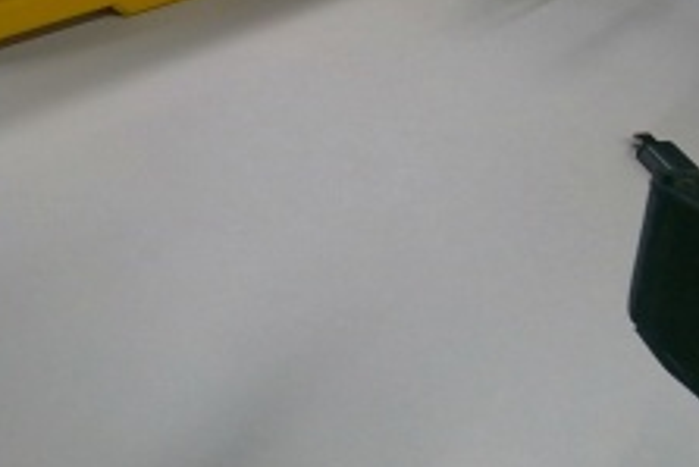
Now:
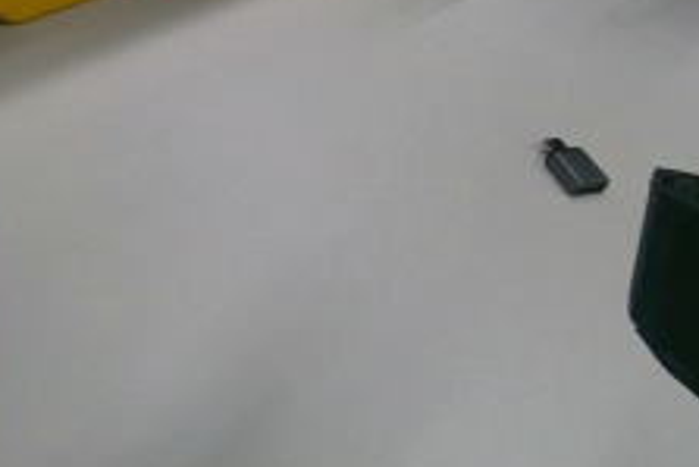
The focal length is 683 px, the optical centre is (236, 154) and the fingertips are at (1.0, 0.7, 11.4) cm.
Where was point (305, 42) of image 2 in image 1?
[396, 40]
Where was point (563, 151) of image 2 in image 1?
[654, 145]
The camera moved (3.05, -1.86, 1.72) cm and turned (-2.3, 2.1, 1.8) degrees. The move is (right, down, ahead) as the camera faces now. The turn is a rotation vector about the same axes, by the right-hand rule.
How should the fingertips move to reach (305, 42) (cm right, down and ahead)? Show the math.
Same point in image 1: (396, 40)
Lens distortion: small
Without the rotation = (396, 40) rotated by (2.3, -2.1, -1.8) degrees = (367, 8)
Parallax in x = 367 - 305 = 62 px
Pixels from centre = 367 - 236 = 131 px
Depth = (focal length * move right - pixels from centre * move ahead) / parallax = (683 * 3.05 - 131 * 1.72) / 62 = (2083.15 - 225.32) / 62 = 1857.83 / 62 = 30.0 cm
Right of the camera = (x - centre x) * depth / focal length = (305 - 236) * 30.0 / 683 = 3.0 cm
Down from the camera = (y - centre y) * depth / focal length = (42 - 154) * 30.0 / 683 = -4.9 cm
From the fingertips = (right, down, depth) - fingertips = (3.0, -4.9, 30.0) - (1.0, 0.7, 11.4) = (2.0, -5.6, 18.6) cm
Between the fingers? no
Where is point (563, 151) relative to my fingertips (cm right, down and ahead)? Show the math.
Same point in image 1: (654, 145)
Lens distortion: small
Without the rotation = (654, 145) rotated by (2.3, -2.1, -1.8) degrees = (620, 106)
Parallax in x = 620 - 563 = 57 px
Pixels from centre = 620 - 236 = 384 px
Depth = (focal length * move right - pixels from centre * move ahead) / parallax = (683 * 3.05 - 384 * 1.72) / 57 = (2083.15 - 660.48) / 57 = 1422.67 / 57 = 25.0 cm
Right of the camera = (x - centre x) * depth / focal length = (563 - 236) * 25.0 / 683 = 12.0 cm
Down from the camera = (y - centre y) * depth / focal length = (151 - 154) * 25.0 / 683 = -0.1 cm
From the fingertips = (right, down, depth) - fingertips = (12.0, -0.1, 25.0) - (1.0, 0.7, 11.4) = (11.0, -0.8, 13.6) cm
Between the fingers? no
